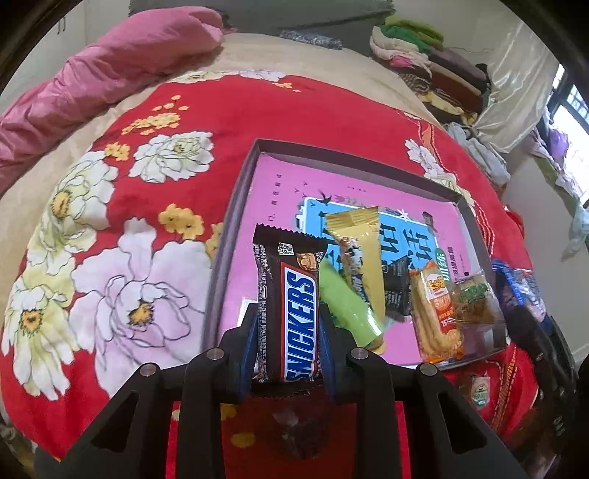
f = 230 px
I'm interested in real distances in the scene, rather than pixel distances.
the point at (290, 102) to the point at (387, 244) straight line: 12.2 inches
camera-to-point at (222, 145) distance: 9.9 inches
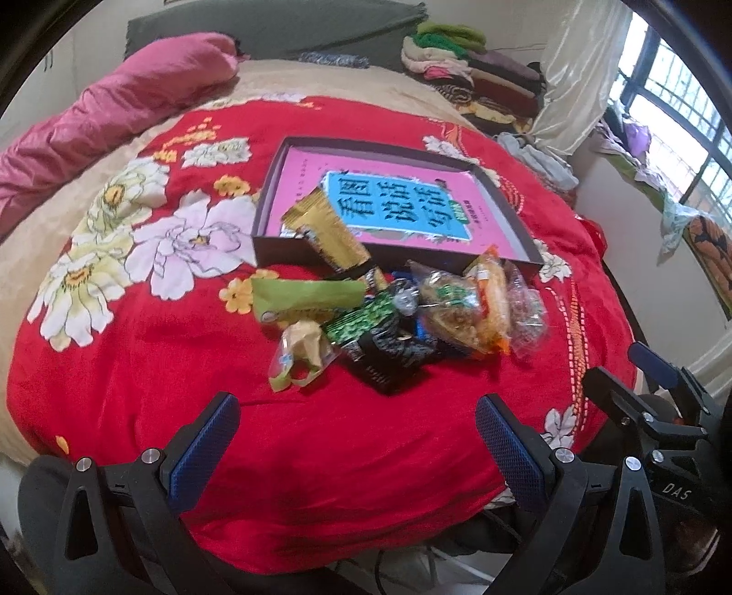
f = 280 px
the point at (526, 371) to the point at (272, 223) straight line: 11.1 inches
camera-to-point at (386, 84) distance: 35.7 inches
